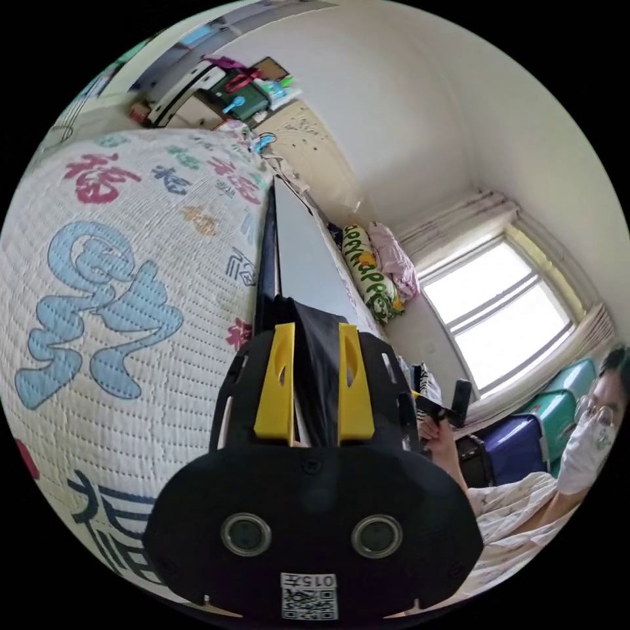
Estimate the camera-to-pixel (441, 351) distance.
1.64 m.
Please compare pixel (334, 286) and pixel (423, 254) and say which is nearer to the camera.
Pixel (334, 286).
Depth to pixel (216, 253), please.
0.26 m.
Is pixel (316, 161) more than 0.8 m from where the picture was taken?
Yes.
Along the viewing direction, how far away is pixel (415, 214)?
2.45 m.
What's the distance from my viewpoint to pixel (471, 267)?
2.03 m.
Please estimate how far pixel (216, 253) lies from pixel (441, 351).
2.04 m.
